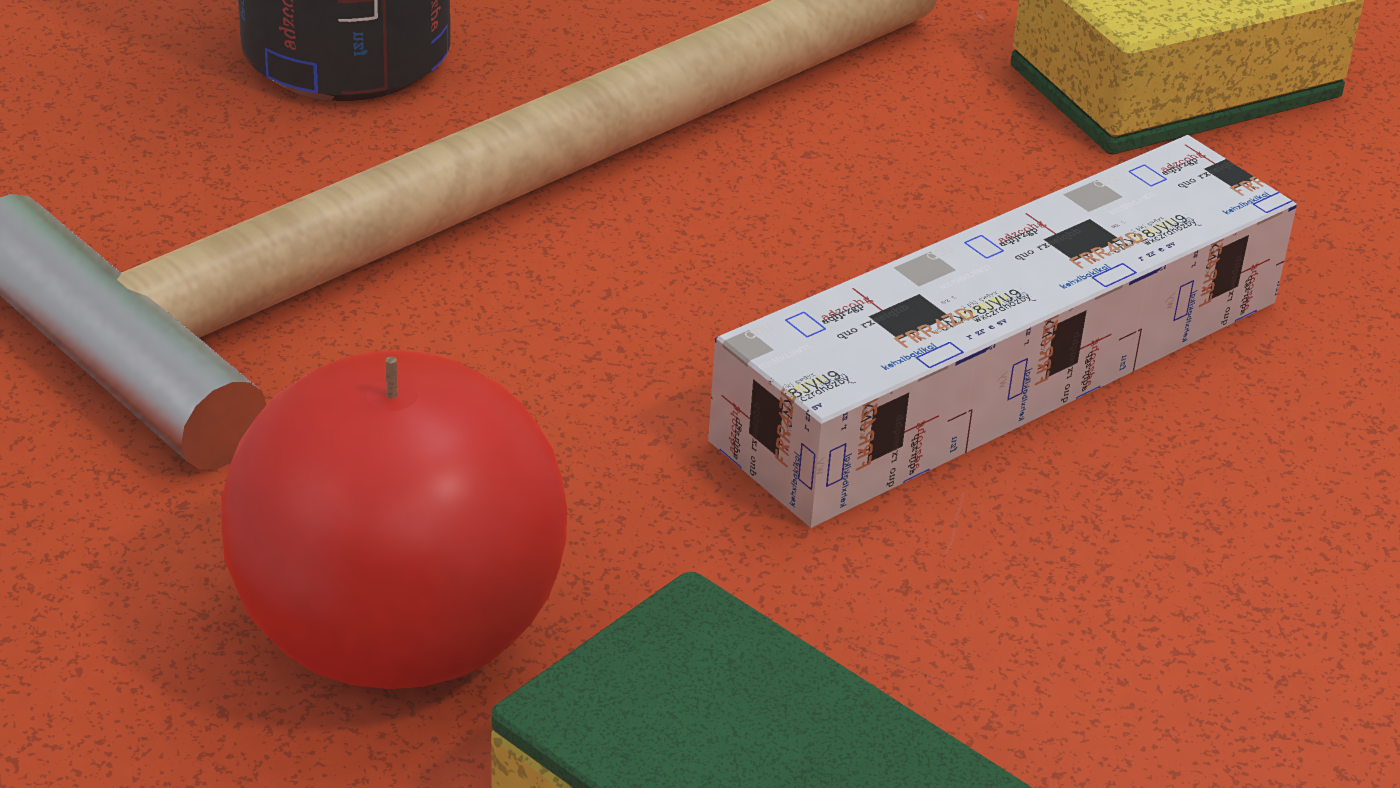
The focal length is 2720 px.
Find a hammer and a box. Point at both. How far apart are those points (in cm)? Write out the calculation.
Hammer: pixel (380, 216), depth: about 78.2 cm
Box: pixel (994, 327), depth: about 72.6 cm
Offset in the image plane: about 17.4 cm
Depth offset = 78.2 - 72.6 = 5.6 cm
Distance = sqrt(offset in the image plane^2 + depth offset^2) = sqrt(17.4^2 + 5.6^2) = 18.3 cm
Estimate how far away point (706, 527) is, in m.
0.712
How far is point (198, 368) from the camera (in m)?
0.711
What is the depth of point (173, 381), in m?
0.710
